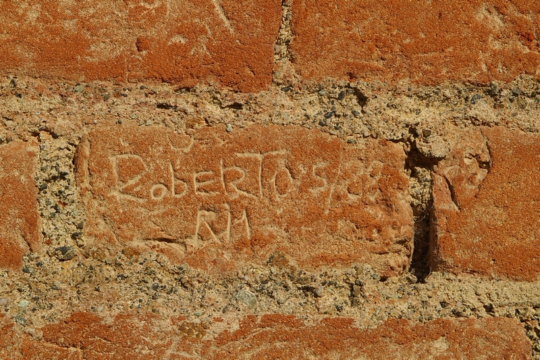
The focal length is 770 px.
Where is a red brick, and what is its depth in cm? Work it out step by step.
Position in the image: (248, 195)
Endpoints: (78, 182), (410, 211)
Span in pixels = sqrt((410 - 78)^2 + (211 - 182)^2) = 333 px
Physical span ≈ 16.0 cm
Depth = focal length * physical span / span in pixels = 770 * 16.0 / 333 = 37.0 cm
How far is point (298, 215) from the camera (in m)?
0.37
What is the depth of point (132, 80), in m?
0.37
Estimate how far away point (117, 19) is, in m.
0.37
